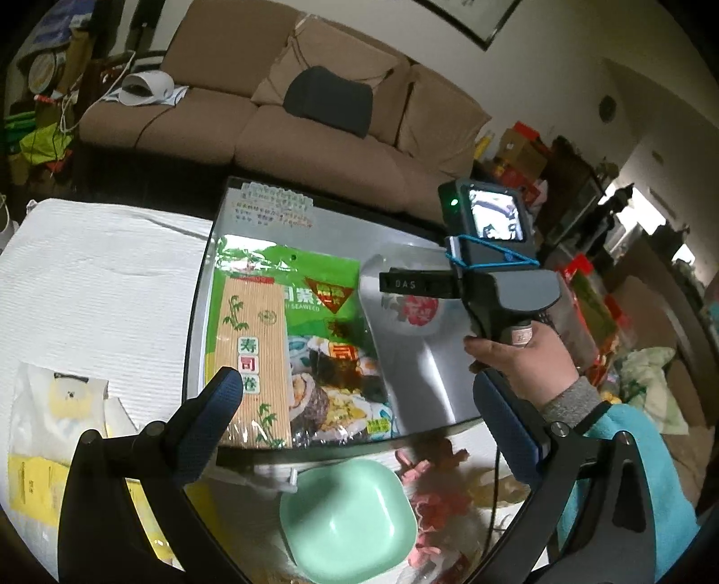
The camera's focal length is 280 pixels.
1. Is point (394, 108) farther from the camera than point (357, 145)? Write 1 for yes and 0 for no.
1
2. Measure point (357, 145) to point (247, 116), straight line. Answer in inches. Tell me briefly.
Point (247, 116) lies at a distance from point (357, 145) of about 17.2 inches.
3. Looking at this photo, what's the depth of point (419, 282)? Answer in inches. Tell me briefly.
The z-distance from the camera to point (419, 282) is 9.3 inches.
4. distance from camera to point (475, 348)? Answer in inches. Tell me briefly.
From the viewpoint of this photo, point (475, 348) is 8.8 inches away.
